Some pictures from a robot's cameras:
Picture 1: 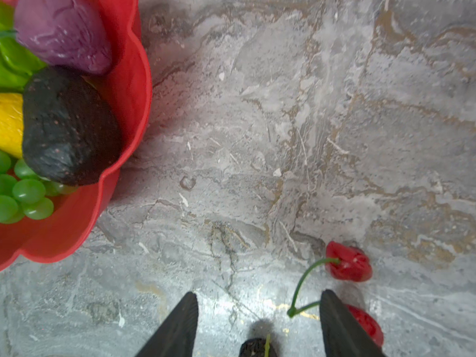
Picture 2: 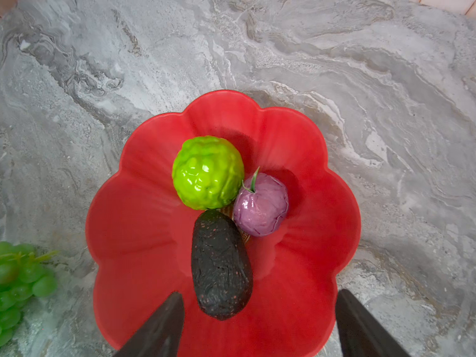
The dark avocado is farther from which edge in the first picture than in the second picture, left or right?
Right.
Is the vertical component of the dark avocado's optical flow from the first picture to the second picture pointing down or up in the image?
Down.
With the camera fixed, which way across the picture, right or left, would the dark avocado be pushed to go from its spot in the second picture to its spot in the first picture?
Left.
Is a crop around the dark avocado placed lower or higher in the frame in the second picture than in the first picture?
Lower.
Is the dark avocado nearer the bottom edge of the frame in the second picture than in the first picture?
Yes.
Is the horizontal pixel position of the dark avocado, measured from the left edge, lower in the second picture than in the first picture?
No.
